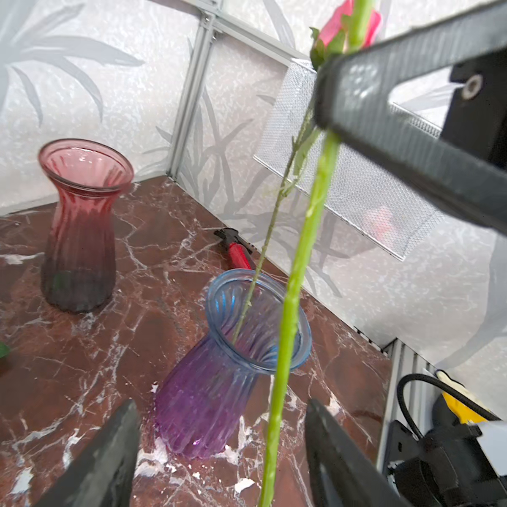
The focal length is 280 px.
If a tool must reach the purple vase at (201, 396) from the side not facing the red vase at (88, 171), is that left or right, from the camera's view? right
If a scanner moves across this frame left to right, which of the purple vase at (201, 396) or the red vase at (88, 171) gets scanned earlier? the red vase
